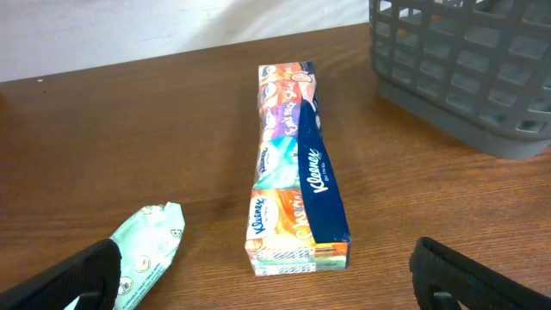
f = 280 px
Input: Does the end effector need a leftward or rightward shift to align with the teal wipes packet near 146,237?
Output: left
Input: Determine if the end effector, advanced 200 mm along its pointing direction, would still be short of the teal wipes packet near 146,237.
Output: no
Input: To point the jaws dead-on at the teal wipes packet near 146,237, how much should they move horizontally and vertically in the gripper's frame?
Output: 106 mm left / 89 mm down
